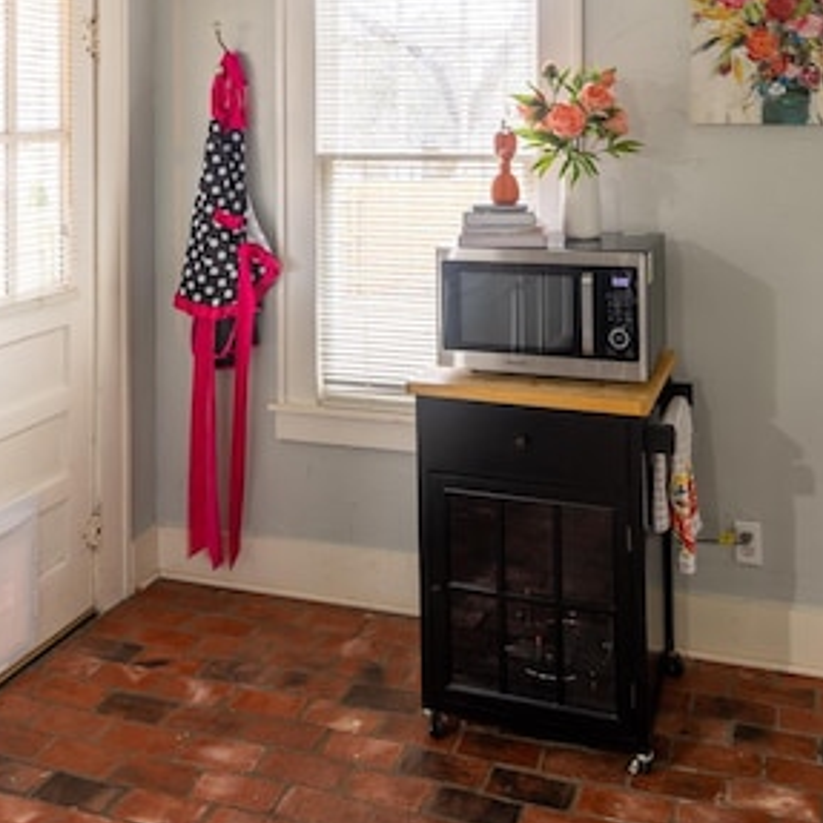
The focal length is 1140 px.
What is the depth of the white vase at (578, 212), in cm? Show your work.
Opposite edges: (585, 175), (585, 240)
Physical size ≈ 16.6 cm
Apparent size = 240 - 175 = 65 px
Distance from the camera = focal length * physical size / apparent size = 1140 * 16.6 / 65 = 291.1 cm
